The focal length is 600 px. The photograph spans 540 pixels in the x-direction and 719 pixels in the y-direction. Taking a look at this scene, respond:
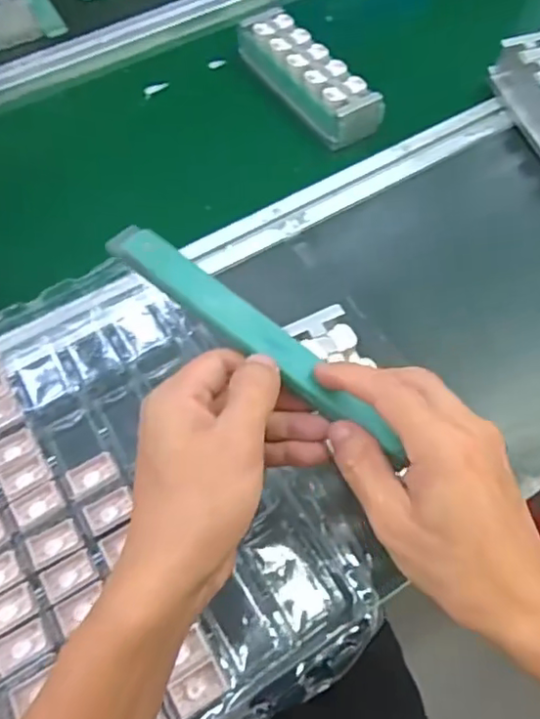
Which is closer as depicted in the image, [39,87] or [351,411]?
[351,411]

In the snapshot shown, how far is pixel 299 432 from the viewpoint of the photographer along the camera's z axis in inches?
12.86

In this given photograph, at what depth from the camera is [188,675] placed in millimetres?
384

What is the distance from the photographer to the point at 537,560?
10.96 inches

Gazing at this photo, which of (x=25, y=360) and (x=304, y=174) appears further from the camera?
(x=304, y=174)

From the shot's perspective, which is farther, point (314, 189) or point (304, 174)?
point (304, 174)

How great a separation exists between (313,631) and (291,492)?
0.09m

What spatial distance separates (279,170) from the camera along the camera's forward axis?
2.605 feet

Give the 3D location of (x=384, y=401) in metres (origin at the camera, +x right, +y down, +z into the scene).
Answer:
(0.055, 0.020, 0.288)

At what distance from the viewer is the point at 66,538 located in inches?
16.68

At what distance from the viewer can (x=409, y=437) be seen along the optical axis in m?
0.28

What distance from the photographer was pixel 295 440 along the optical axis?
32.7 centimetres

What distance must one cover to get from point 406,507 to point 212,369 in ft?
0.39

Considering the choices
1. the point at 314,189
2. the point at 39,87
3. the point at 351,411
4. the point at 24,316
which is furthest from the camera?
the point at 39,87

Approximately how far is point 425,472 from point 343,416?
2.28 inches

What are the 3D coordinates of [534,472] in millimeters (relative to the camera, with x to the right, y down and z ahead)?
(199, 85, 456)

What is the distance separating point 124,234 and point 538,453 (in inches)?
13.42

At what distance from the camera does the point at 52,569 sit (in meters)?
0.41

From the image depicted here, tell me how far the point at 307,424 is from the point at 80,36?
0.64m

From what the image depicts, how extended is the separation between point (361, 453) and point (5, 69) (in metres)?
0.67

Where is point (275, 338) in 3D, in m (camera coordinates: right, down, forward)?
(0.003, -0.011, 0.330)

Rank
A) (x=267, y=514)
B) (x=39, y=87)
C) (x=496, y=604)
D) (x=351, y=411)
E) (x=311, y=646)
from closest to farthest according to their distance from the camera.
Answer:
(x=496, y=604) < (x=351, y=411) < (x=311, y=646) < (x=267, y=514) < (x=39, y=87)

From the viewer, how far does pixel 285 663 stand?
0.38 metres
